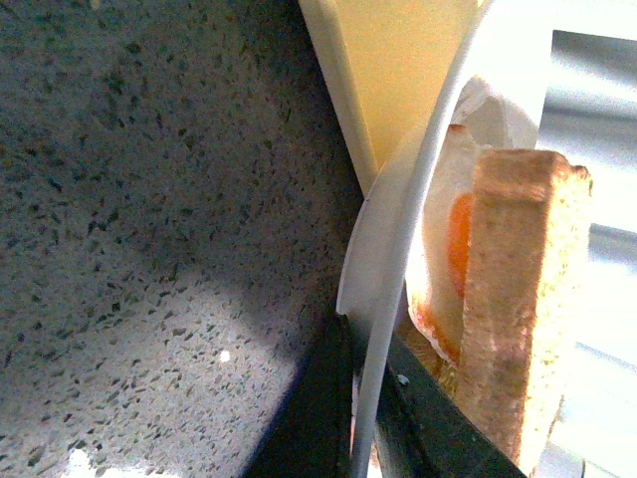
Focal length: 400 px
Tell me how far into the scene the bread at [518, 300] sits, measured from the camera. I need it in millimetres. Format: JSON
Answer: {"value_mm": 101}
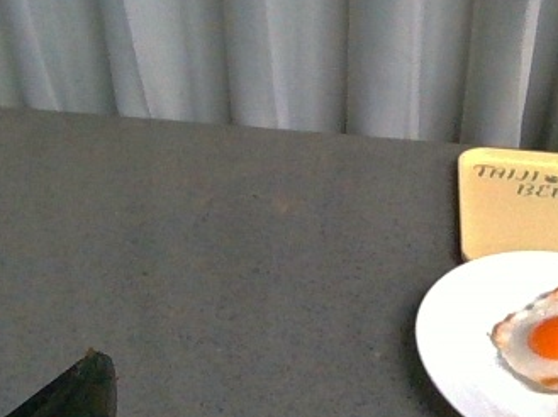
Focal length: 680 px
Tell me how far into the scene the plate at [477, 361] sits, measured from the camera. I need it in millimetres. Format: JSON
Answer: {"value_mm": 427}
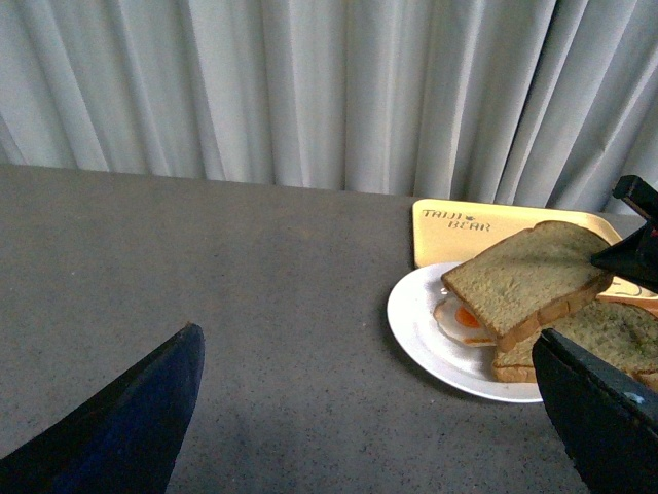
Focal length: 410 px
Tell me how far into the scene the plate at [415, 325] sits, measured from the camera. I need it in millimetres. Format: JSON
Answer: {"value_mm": 431}
